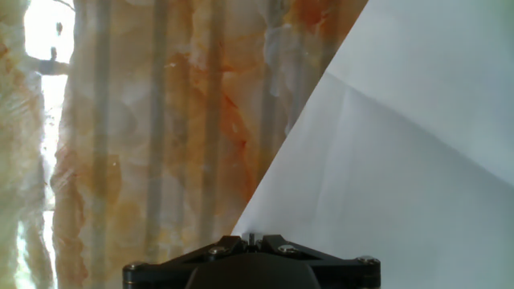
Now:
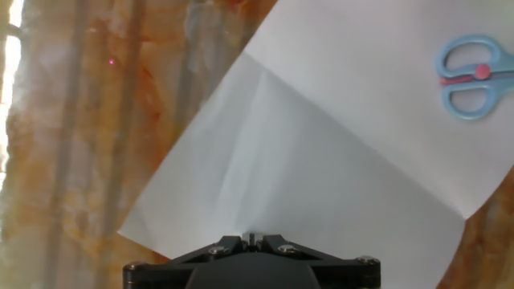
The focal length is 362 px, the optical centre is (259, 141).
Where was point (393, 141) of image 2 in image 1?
[484, 146]
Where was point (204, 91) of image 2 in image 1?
[288, 115]
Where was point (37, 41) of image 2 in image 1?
[118, 81]
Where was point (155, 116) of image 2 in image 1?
[241, 144]
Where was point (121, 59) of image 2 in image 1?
[203, 91]
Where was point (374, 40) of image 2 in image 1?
[457, 46]
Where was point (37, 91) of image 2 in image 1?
[122, 131]
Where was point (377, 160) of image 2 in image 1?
[470, 167]
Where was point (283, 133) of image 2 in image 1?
[372, 149]
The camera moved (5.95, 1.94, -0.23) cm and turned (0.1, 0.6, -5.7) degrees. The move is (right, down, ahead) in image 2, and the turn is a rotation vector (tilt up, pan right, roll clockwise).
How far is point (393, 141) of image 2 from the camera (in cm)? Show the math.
Same point in image 1: (484, 146)
Lens distortion: small
Without the rotation = (484, 146) rotated by (-0.1, -0.6, 5.7) degrees = (477, 169)
Shift in x = 477 - 393 = 84 px
Pixels from centre = 477 - 259 = 218 px
Depth = (focal length * move right - pixels from centre * move ahead) / shift = (362 * 5.95 - 218 * (-0.23)) / 84 = (2153.9 - (-50.14)) / 84 = 2204.04 / 84 = 26.2 cm
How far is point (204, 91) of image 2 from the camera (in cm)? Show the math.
Same point in image 1: (288, 115)
Lens distortion: small
Without the rotation = (288, 115) rotated by (-0.1, -0.6, 5.7) degrees = (287, 118)
Shift in x = 287 - 204 = 83 px
Pixels from centre = 287 - 259 = 28 px
Depth = (focal length * move right - pixels from centre * move ahead) / shift = (362 * 5.95 - 28 * (-0.23)) / 83 = (2153.9 - (-6.44)) / 83 = 2160.34 / 83 = 26.0 cm
